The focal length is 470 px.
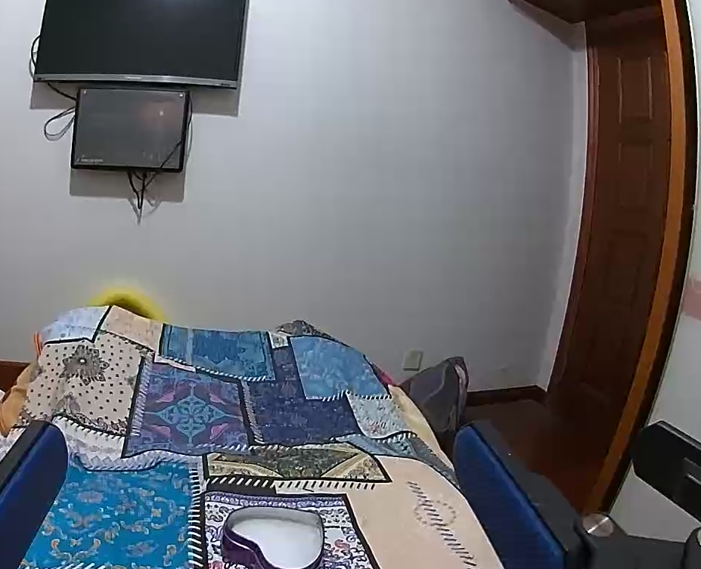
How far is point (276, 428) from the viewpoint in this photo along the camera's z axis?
30.68 inches

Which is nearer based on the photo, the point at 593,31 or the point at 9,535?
the point at 9,535

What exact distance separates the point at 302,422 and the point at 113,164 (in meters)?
1.093

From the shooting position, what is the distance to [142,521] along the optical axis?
41.1cm

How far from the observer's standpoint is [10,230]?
1.325 m

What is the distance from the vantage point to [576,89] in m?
2.095

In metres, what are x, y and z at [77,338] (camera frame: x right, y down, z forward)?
(-0.512, 0.102, 0.766)

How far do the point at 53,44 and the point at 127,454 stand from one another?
139.9 cm

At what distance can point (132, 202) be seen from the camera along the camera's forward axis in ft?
4.862

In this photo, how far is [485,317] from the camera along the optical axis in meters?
2.149

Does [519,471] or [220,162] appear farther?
[220,162]

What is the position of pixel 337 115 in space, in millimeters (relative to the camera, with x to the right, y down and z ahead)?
(-32, -638, 1688)

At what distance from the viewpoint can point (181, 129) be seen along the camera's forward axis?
1.426 meters

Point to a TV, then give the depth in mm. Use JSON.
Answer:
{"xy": [141, 30], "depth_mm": 1292}

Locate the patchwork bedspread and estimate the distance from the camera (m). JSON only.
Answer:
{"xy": [124, 517], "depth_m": 0.399}

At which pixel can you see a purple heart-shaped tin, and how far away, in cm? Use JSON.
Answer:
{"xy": [273, 544], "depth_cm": 38.2}

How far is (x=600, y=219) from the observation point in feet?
6.629

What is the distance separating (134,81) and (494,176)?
153.0 cm

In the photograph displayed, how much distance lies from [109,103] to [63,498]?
53.10 inches

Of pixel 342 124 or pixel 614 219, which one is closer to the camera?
pixel 342 124
